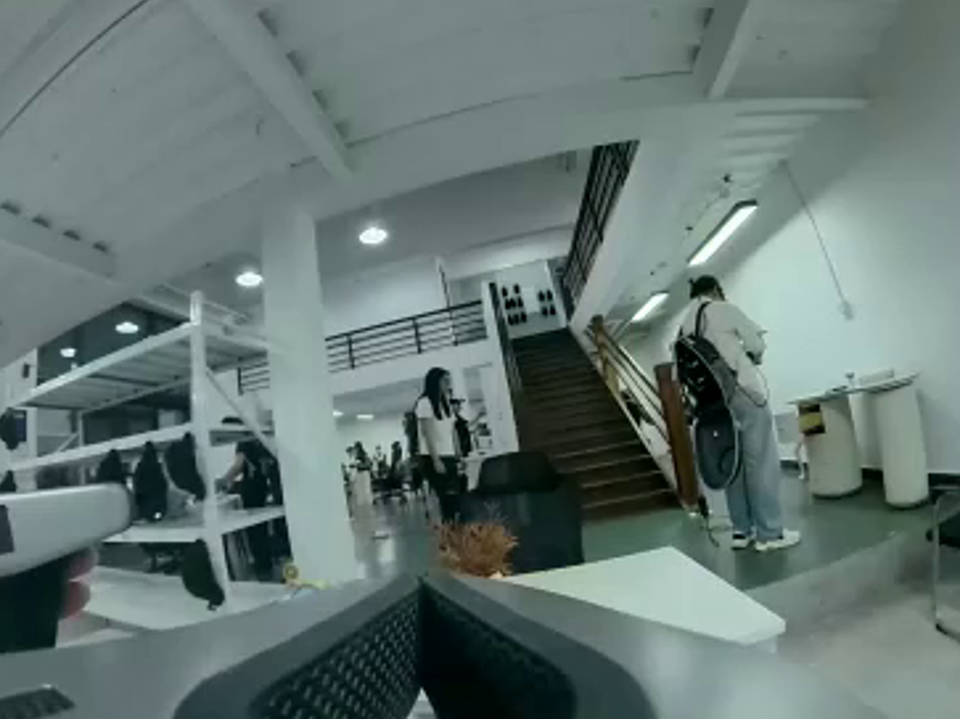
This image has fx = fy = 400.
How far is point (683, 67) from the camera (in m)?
1.567
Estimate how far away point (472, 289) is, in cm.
730.3
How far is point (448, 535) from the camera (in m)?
1.026
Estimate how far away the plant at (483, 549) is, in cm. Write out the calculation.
Physical size ≈ 20.0 cm
Edge pixels: (437, 549), (514, 549)
Size in pixels = 514 - 437 = 77 px
Depth = focal length × physical size / size in pixels = 400 × 20.0 / 77 = 103.9 cm
